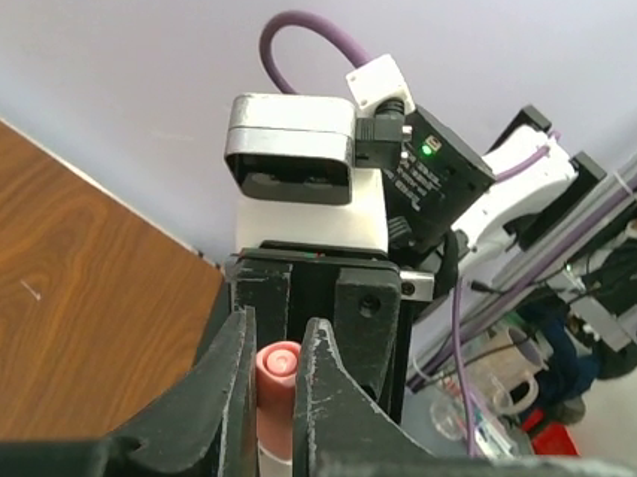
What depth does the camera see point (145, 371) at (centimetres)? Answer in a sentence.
From where the picture was taken, point (145, 371) is about 56.8 cm away.
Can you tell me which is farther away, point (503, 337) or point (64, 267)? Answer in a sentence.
Of point (503, 337) and point (64, 267), the one sitting further away is point (503, 337).
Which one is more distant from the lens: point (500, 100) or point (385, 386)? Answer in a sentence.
When point (500, 100) and point (385, 386) are compared by camera distance, the farther is point (500, 100).
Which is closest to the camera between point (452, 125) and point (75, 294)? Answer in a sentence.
Depth-wise, of point (452, 125) and point (75, 294), the nearer is point (75, 294).
